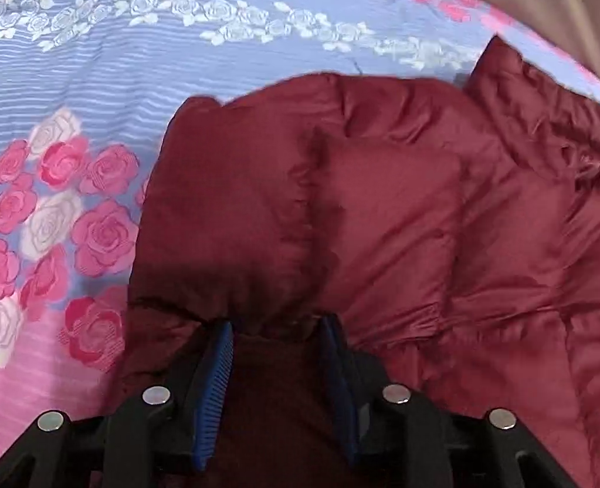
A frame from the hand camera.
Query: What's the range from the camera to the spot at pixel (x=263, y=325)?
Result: About 119 mm.
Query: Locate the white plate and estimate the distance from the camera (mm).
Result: There isn't a white plate in this view.
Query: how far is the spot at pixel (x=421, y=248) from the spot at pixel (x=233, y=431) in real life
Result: About 92 mm.
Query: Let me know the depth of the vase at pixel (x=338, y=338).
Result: I can't spot any vase.
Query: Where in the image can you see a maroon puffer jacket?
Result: (x=480, y=234)
